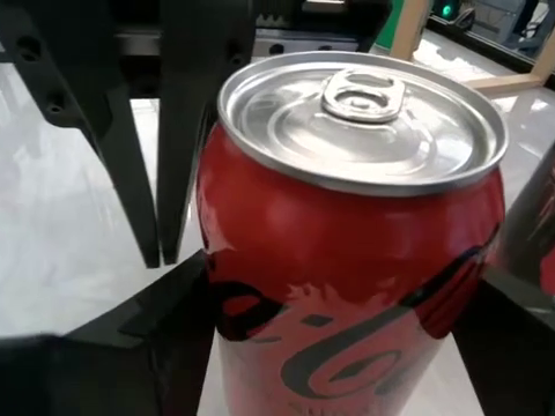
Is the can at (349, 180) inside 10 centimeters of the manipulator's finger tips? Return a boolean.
true
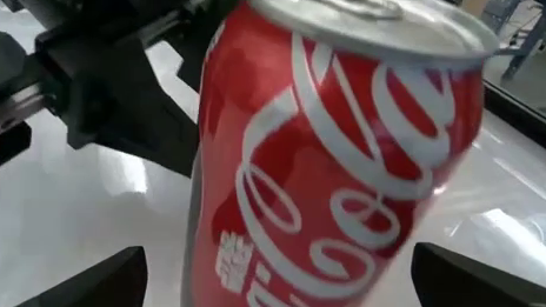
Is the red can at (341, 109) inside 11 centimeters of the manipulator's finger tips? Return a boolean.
true
